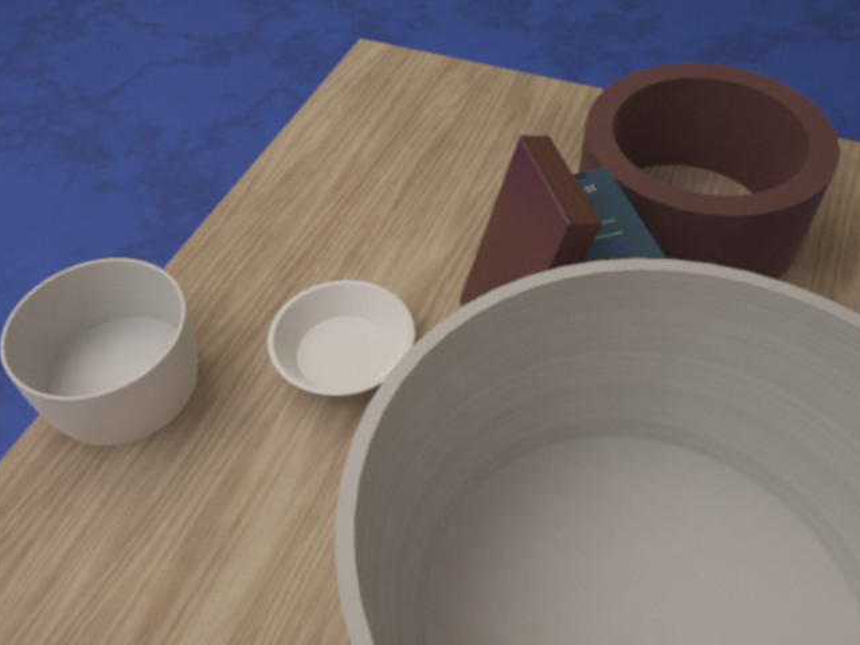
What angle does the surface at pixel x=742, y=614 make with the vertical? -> 90°
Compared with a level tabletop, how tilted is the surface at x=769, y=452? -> 70°
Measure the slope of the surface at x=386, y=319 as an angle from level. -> 56°
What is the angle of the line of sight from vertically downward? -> 40°
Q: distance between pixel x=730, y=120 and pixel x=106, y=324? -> 11.2 inches
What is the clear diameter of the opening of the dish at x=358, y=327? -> 2.1 inches
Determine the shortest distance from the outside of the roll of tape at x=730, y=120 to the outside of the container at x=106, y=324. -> 6.6 inches
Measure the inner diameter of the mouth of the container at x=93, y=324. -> 2.5 inches
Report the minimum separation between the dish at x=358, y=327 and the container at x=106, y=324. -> 1.1 inches
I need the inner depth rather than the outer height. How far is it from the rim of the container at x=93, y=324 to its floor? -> 1.2 inches
